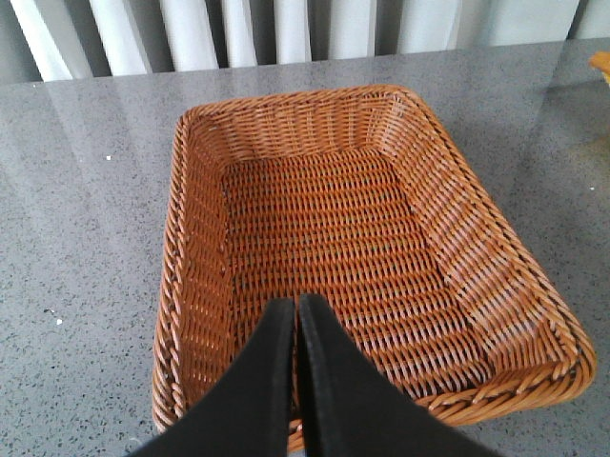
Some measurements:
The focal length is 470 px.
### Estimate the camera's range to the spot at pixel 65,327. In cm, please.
35.3cm.

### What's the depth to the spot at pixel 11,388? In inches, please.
12.5in.

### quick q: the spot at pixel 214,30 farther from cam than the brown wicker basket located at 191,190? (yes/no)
Yes.

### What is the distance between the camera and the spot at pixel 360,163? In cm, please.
47.3cm.

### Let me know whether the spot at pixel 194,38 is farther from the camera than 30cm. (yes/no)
Yes.

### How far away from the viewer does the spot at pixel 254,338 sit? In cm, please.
9.0cm.

